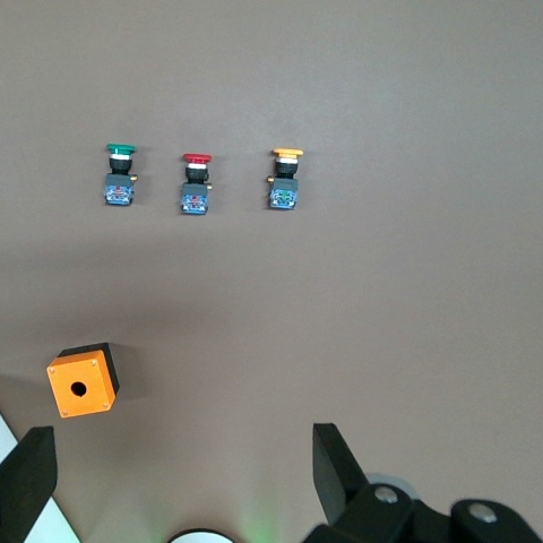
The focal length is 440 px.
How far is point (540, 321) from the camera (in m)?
0.634
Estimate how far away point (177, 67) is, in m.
0.561
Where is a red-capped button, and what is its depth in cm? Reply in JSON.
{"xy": [196, 158], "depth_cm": 56.1}
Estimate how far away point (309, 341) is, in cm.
64.4
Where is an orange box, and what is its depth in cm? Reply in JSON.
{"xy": [83, 378], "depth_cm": 59.2}
